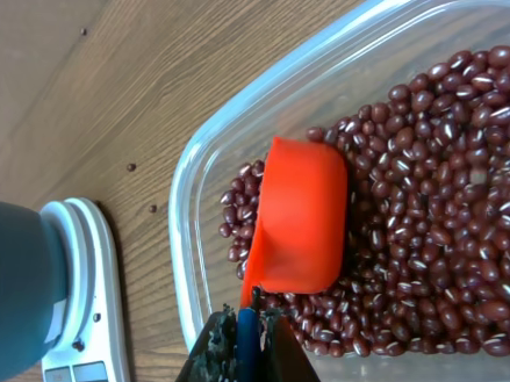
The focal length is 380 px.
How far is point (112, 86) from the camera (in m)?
0.389
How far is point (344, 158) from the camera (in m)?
0.154
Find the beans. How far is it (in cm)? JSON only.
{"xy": [473, 197], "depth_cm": 12.2}
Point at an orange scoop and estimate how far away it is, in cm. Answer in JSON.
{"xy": [297, 215], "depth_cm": 13.0}
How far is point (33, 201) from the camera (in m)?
0.530
